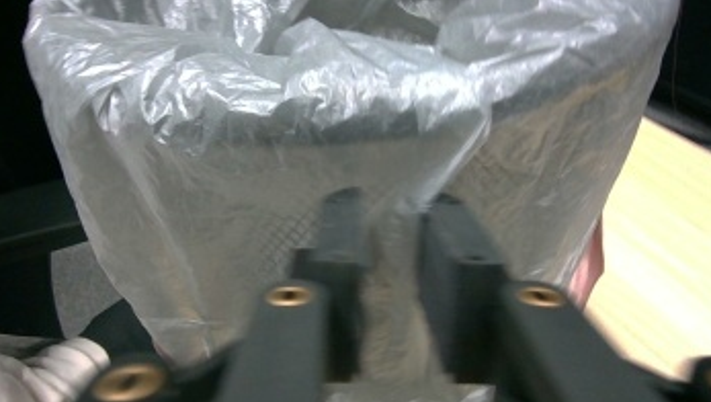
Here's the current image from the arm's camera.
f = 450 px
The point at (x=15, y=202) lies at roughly 41.9 cm from the camera.
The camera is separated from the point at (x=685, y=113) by 157.5 cm.
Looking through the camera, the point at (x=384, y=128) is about 9.2 cm away.
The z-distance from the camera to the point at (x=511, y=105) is 9.4 cm.
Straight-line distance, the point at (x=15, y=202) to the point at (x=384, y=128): 46.6 cm.
